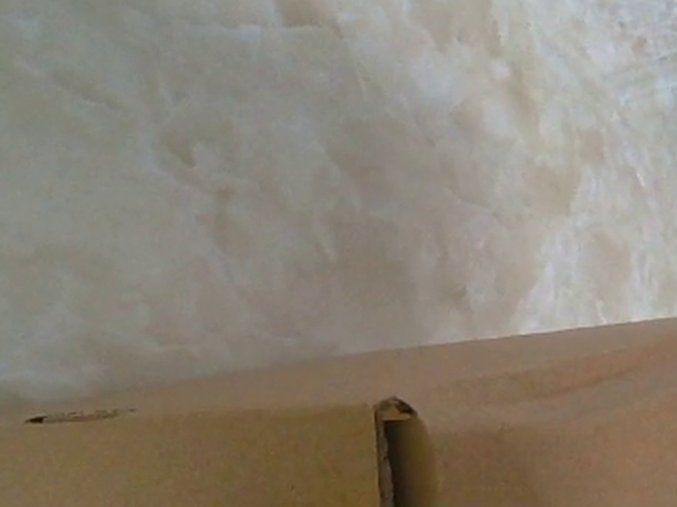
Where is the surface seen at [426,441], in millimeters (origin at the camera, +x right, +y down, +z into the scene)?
(10, 21, 80)

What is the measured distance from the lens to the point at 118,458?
118 millimetres

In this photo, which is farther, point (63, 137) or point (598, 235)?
point (598, 235)

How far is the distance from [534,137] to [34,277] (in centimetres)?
28.9

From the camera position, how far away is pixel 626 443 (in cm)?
11.3

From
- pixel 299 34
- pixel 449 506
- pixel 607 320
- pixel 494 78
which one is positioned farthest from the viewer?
pixel 607 320

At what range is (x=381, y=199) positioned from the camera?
12.52 inches

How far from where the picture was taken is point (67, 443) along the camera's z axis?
0.13 m

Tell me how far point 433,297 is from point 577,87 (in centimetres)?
20.4

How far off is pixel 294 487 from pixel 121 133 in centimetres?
17.4

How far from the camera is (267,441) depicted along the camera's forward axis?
93 mm

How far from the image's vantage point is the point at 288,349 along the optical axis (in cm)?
27.2

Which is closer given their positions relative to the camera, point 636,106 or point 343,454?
point 343,454

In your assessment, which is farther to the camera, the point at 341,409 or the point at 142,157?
the point at 142,157

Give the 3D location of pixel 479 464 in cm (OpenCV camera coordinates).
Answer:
(1.6, 2.5, 8.4)

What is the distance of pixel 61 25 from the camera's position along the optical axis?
23.0 centimetres

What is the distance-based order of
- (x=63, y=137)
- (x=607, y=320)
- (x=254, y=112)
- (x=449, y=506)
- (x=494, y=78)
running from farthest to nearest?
(x=607, y=320) → (x=494, y=78) → (x=254, y=112) → (x=63, y=137) → (x=449, y=506)

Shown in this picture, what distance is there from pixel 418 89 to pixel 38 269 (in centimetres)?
19.6

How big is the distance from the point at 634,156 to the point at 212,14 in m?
0.34

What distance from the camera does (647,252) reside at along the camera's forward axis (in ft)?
1.66

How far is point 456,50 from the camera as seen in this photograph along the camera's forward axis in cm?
37.2

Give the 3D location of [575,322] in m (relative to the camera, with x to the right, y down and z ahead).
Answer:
(0.139, 0.040, 0.424)
